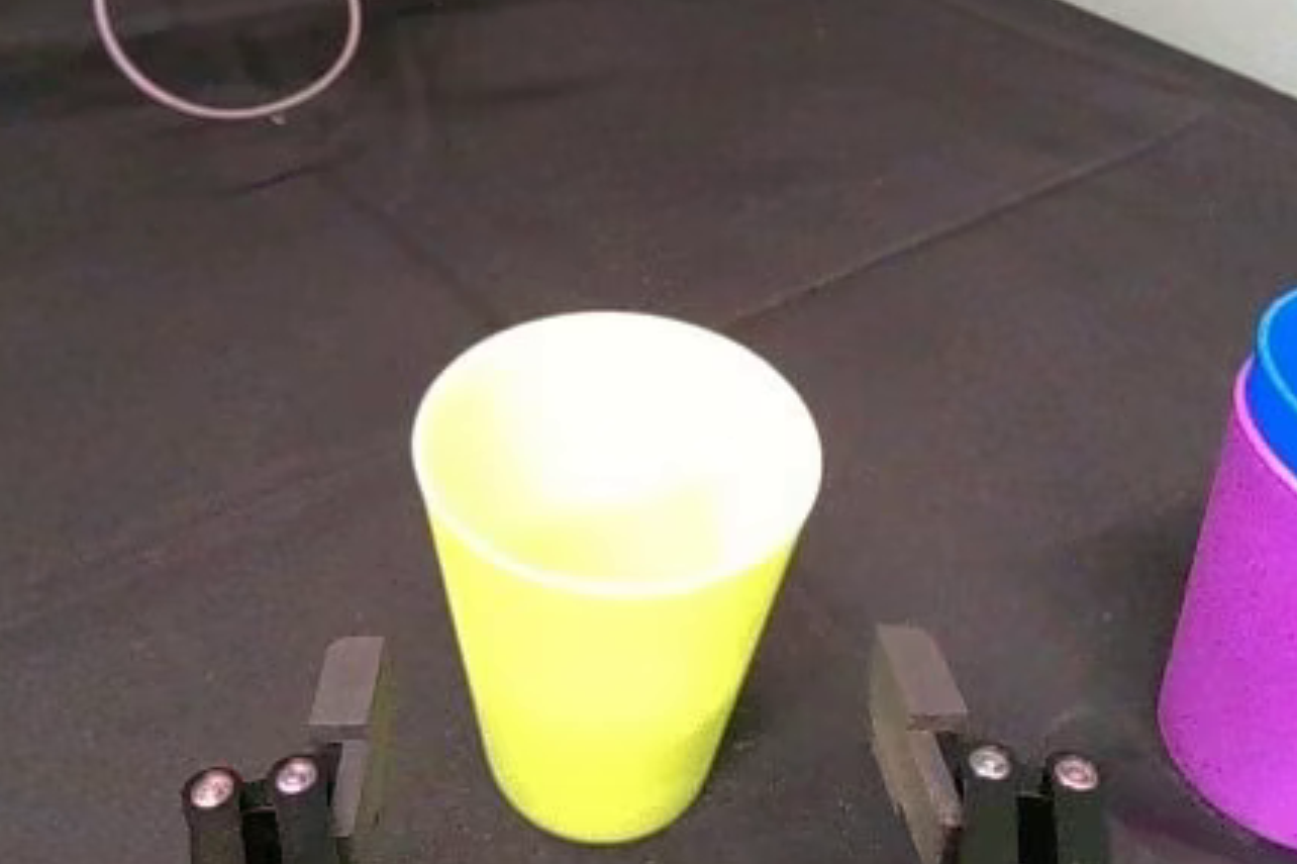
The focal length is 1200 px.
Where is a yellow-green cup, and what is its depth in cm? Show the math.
Pixel: (613, 462)
Edges: (581, 313), (700, 787)
Size in pixels = √((700 - 581)² + (787 - 313)²) = 489 px
True size ≈ 8.9 cm
Depth = focal length × true size / size in pixels = 1200 × 8.9 / 489 = 21.8 cm
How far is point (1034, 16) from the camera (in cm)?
53.2
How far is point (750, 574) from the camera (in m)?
0.17
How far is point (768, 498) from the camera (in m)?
0.20
